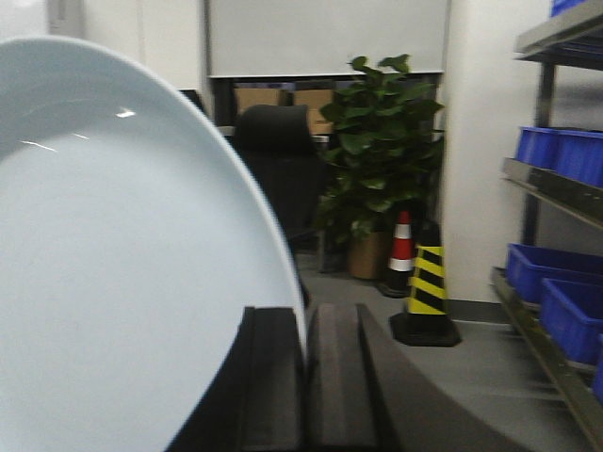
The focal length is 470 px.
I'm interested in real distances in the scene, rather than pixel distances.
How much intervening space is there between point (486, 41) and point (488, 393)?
1660 millimetres

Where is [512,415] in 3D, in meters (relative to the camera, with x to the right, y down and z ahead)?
(0.740, 0.718, 1.642)

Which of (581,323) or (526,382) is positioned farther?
(526,382)

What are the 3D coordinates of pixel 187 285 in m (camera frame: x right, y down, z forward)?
(-0.037, 0.025, 0.155)

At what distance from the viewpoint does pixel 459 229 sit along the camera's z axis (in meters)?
2.61

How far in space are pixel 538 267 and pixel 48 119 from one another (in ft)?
7.12

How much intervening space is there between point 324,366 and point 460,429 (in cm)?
2.9

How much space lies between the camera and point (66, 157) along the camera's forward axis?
17.1 centimetres

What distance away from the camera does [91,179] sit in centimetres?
16.8

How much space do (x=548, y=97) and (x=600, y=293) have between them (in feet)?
3.00

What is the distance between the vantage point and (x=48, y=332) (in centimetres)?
16.8

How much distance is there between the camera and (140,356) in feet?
0.53

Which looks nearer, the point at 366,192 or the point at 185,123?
the point at 185,123

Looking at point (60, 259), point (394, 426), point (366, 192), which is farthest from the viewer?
point (366, 192)

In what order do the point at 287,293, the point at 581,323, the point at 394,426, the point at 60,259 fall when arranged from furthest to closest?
the point at 581,323
the point at 60,259
the point at 287,293
the point at 394,426

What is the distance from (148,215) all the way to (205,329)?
0.04 meters

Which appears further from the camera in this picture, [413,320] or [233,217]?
[413,320]

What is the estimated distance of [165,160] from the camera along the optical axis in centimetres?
15.9

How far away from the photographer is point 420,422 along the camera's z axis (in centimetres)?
6.7

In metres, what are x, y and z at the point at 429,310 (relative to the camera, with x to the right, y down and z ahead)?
(0.658, 0.509, 2.384)

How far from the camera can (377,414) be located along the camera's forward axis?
0.247ft

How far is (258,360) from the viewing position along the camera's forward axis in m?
0.09

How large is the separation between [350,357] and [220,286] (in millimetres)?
70
